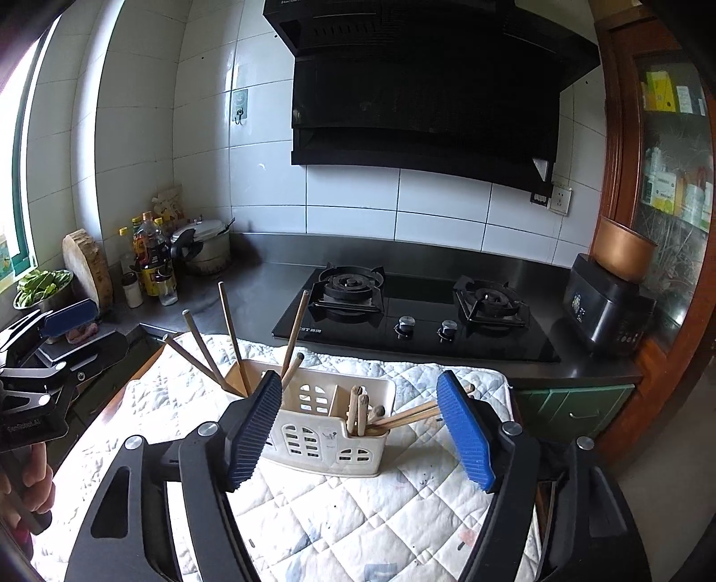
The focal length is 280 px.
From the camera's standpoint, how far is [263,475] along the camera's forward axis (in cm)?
31.5

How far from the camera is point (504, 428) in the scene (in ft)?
0.233

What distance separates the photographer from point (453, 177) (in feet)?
2.751

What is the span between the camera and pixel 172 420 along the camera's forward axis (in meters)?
0.370

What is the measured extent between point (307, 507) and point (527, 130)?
3.572 ft

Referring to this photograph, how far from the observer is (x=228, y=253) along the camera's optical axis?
3.218ft

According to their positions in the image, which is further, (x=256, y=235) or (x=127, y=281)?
(x=256, y=235)

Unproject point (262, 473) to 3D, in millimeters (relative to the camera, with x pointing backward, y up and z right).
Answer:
(-318, -236, -132)

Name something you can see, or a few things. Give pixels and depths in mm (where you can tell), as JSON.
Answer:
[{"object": "round wooden block", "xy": [87, 267]}, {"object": "bench", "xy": [264, 287], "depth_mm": 872}, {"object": "lidded pot", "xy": [206, 249], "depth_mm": 874}, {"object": "copper inner pot", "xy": [624, 253]}]

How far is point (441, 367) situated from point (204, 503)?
0.544m

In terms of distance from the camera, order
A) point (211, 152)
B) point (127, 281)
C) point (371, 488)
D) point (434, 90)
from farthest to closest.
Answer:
point (211, 152)
point (127, 281)
point (434, 90)
point (371, 488)

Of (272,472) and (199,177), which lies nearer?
(272,472)

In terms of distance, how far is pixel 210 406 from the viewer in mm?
412

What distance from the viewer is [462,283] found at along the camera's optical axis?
32.99 inches

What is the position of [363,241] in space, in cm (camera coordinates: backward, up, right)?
(-97.8, 23.1, 2.4)

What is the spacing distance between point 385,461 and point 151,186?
1.246m

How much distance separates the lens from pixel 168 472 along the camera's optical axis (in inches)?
2.27

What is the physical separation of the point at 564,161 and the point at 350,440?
3.719 feet
